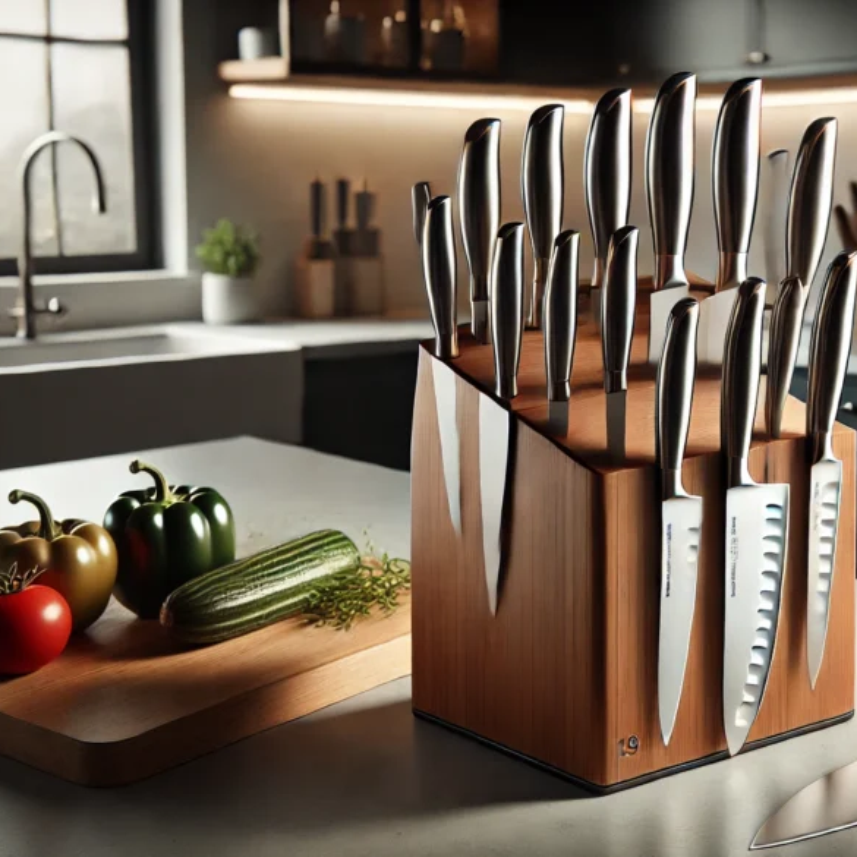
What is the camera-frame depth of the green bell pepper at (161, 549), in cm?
124.5
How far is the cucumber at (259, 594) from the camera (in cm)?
117.1
